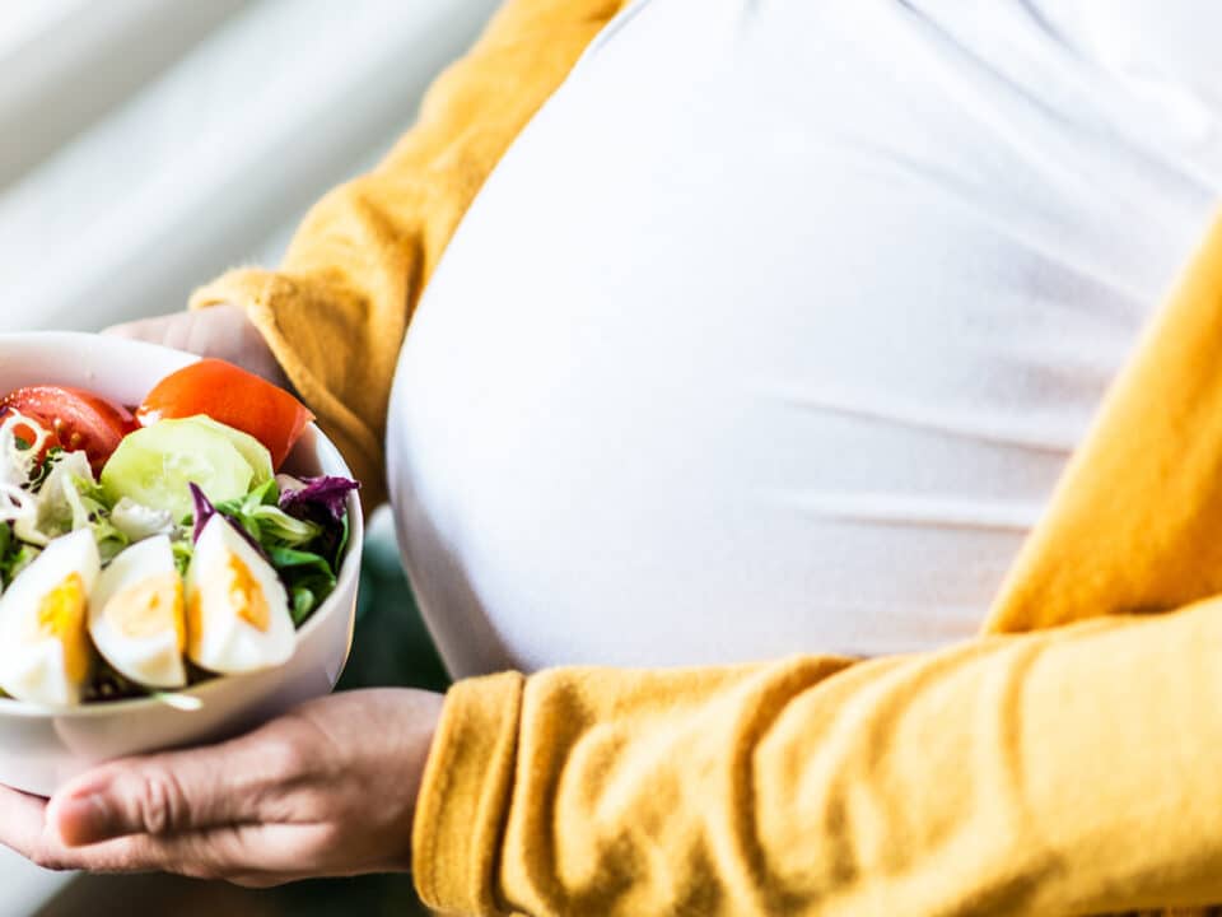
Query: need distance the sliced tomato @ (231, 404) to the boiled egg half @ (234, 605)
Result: 10.6 cm
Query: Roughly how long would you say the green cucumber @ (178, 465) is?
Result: 5.4 cm
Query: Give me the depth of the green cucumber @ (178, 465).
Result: 63.0 cm
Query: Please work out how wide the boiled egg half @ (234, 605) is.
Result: 3.1 cm
